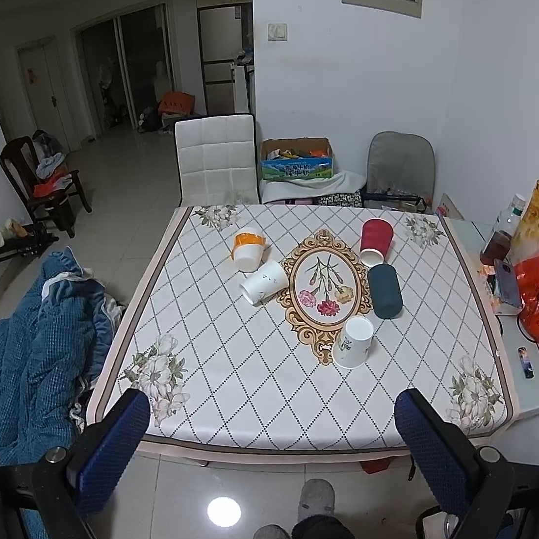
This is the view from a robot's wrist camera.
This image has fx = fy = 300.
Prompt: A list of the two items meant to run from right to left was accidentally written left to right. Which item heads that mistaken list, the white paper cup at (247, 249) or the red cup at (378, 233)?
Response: the white paper cup

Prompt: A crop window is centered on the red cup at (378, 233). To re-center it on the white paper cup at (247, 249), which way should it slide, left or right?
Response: left

